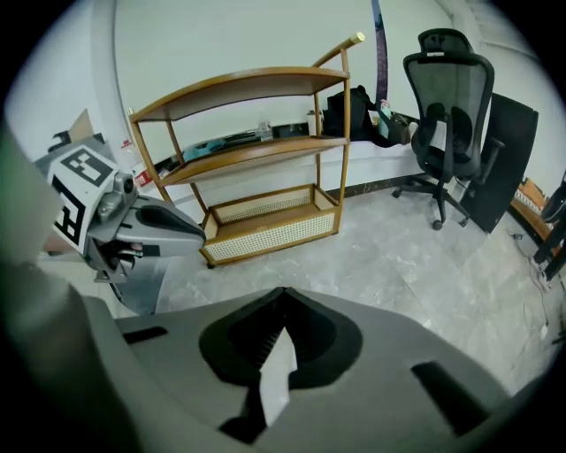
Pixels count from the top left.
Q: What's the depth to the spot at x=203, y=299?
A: The depth is 50.9 centimetres.
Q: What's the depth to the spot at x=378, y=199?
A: The depth is 89.9 centimetres.
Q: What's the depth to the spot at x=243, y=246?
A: The depth is 56.2 centimetres.
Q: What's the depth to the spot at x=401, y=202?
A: The depth is 84.4 centimetres.
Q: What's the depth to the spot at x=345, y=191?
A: The depth is 90.7 centimetres.
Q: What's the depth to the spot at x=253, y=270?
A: The depth is 60.8 centimetres.
